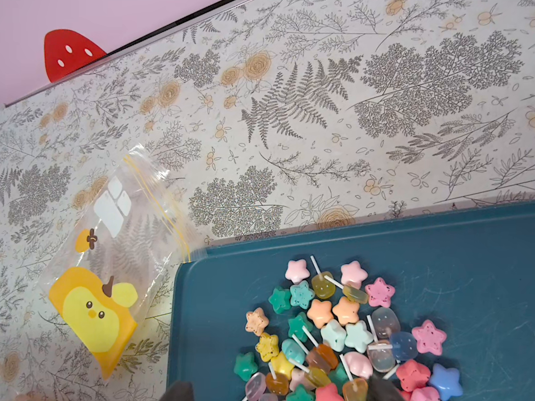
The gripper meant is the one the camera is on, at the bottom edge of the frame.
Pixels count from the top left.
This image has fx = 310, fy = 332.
(1) Is the ziploc bag near (135, 234) inside 20 cm of the manipulator's finger tips? Write 1 for yes and 0 for no.
Solution: 0
(2) how much to nudge the hand left or right for the blue tray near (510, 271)
[centimetres] A rough figure will do.
Solution: Best guess: 18 cm right.
(3) The gripper must shift which way to line up with the green star near (299, 399), left or right?
Solution: That's right.
(4) Compute the distance along the gripper's forward axis from the finger tips to the green star near (299, 399). [centimetres] A rough figure will do.
Solution: About 10 cm.
